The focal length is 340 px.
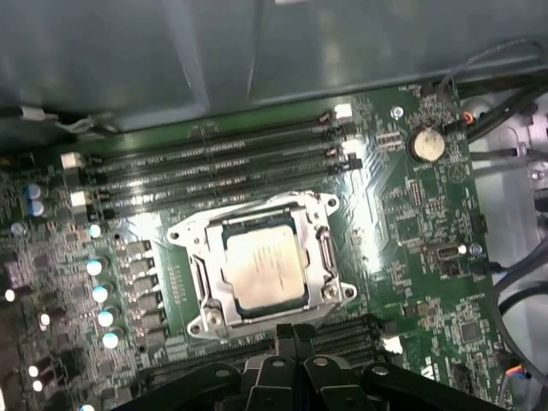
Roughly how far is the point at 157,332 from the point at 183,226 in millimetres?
61

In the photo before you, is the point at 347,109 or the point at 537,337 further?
the point at 537,337

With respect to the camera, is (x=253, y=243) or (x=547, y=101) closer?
(x=253, y=243)

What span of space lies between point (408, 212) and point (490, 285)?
0.244 feet

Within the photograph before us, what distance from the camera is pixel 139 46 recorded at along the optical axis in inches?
4.49

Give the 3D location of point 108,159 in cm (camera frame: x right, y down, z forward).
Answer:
(-9.1, -2.8, 18.8)

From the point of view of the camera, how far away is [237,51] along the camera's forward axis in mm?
127

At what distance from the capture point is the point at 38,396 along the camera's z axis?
0.19 metres

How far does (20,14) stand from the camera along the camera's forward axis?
0.09 meters

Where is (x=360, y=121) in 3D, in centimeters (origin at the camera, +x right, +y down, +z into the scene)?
(5.4, -5.4, 20.7)

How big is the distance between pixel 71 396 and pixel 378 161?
22.5cm

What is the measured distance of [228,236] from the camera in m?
0.19

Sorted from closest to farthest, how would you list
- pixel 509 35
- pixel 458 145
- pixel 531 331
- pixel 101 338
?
pixel 509 35 → pixel 101 338 → pixel 458 145 → pixel 531 331

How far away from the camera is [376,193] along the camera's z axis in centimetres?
20.9

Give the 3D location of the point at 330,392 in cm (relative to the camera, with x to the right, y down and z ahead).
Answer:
(1.6, 5.2, 9.5)

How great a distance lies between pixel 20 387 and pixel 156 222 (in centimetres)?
11.5

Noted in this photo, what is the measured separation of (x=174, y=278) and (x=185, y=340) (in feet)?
0.12

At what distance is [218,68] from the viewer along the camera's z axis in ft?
0.45

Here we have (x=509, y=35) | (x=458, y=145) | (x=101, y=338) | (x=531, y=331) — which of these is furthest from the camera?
(x=531, y=331)

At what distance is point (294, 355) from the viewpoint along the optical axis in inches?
4.98

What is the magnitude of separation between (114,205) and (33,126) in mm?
54

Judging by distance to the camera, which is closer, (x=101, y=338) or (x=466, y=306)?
(x=101, y=338)

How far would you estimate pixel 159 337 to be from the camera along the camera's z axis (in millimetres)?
188
